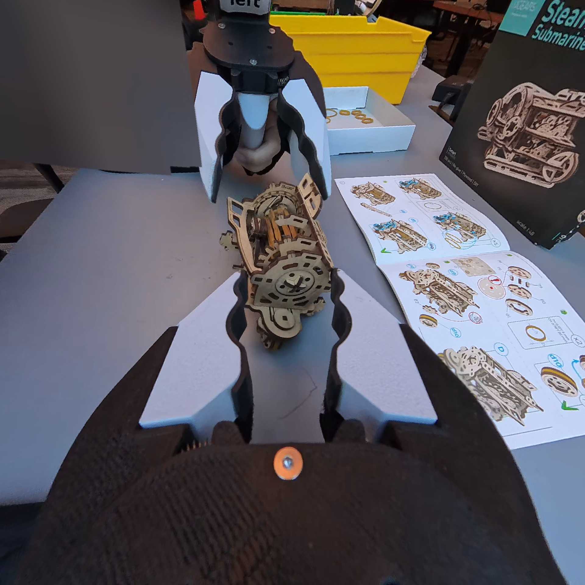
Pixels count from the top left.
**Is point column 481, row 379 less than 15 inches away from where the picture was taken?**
yes

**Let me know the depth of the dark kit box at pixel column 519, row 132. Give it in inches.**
I'd say 9.9 inches.

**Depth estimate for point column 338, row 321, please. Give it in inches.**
4.3 inches, roughly.

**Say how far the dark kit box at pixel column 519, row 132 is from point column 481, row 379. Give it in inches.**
Best guess: 10.2 inches.

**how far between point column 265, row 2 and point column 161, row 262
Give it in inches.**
Somewhere around 8.9 inches.

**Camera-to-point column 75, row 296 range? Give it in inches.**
The depth is 7.9 inches.

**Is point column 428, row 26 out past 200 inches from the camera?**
no

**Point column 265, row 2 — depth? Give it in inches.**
Somewhere near 7.5 inches.

